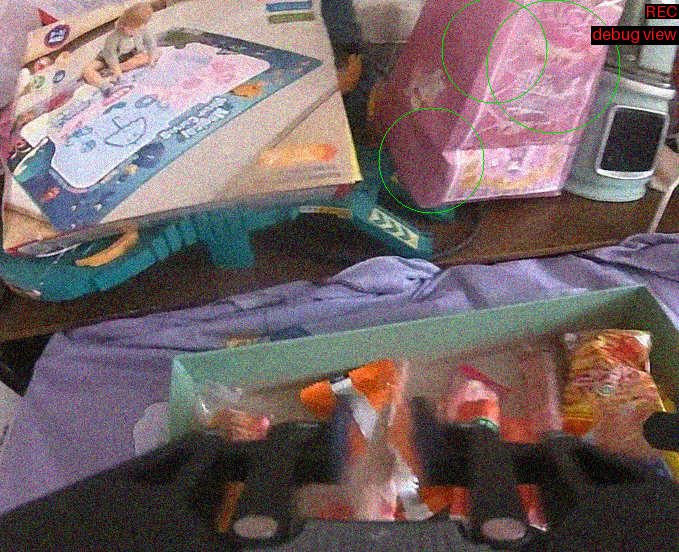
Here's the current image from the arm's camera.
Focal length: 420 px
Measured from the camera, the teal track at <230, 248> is 371 mm away.
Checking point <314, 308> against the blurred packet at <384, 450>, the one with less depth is the blurred packet at <384, 450>.
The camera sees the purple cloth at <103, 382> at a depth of 309 mm.
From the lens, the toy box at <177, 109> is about 310 mm away.
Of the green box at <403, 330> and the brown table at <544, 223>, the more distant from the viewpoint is the brown table.
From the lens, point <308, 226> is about 414 mm away.
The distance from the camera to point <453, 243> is 404 mm.
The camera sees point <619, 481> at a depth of 65 mm.
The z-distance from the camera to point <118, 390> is 304 mm.
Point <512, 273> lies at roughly 372 mm from the camera.
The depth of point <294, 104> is 328 mm.
